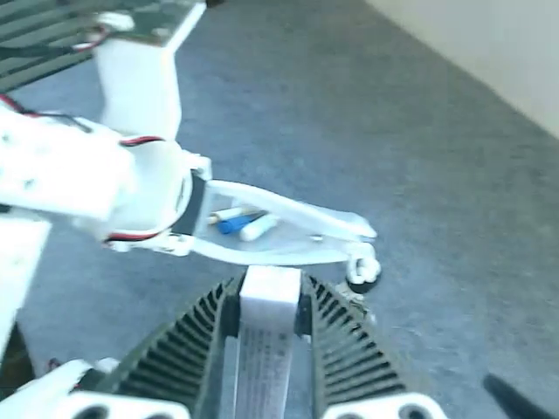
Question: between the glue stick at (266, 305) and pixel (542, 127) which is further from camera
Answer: Pixel (542, 127).

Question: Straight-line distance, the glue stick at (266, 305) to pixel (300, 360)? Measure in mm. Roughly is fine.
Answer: 264 mm.

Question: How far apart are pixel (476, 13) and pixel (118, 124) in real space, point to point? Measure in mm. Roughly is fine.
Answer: 488 mm.

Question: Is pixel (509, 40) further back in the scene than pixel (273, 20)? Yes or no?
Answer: No.

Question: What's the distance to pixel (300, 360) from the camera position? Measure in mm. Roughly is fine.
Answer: 355 mm.

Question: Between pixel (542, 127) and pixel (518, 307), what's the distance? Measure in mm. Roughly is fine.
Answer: 246 mm.

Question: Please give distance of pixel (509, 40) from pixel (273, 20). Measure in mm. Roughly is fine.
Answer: 337 mm.

